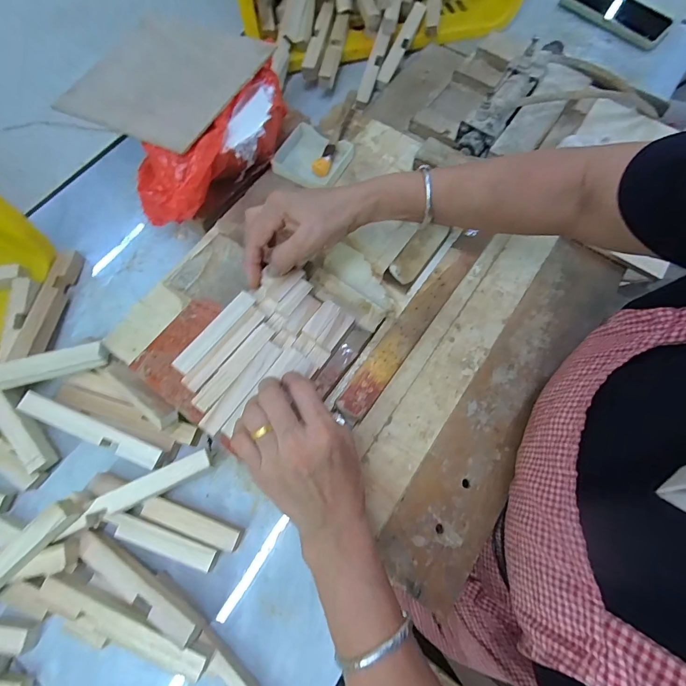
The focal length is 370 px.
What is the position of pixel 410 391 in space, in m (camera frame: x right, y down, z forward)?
(0.065, 0.047, 0.360)

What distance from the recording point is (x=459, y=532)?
34.3 centimetres

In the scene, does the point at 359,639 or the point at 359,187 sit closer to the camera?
the point at 359,639

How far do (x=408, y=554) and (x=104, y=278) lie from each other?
454mm

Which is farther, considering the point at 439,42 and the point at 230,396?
the point at 439,42

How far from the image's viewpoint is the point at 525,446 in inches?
11.09

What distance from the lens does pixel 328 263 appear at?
1.293 feet

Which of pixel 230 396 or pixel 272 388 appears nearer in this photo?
pixel 272 388

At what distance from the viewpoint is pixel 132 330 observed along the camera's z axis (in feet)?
1.233

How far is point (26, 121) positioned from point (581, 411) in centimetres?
75.4

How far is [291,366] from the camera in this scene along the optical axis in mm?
333

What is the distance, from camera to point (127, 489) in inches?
13.19

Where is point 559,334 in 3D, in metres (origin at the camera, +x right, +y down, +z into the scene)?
(0.237, -0.009, 0.407)

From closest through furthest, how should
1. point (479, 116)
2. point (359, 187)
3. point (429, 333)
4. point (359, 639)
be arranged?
point (359, 639), point (359, 187), point (429, 333), point (479, 116)

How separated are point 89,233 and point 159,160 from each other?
16.6 centimetres

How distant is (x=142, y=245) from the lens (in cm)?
46.2

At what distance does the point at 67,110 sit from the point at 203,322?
10.41 inches

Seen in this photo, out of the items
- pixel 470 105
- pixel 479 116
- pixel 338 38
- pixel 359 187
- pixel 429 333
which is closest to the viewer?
pixel 359 187

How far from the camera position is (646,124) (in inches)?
19.83

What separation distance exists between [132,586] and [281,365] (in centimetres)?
21.9

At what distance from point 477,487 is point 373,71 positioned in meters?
0.569

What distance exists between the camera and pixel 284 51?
0.537 metres

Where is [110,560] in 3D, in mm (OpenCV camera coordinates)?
(-201, 188, 321)
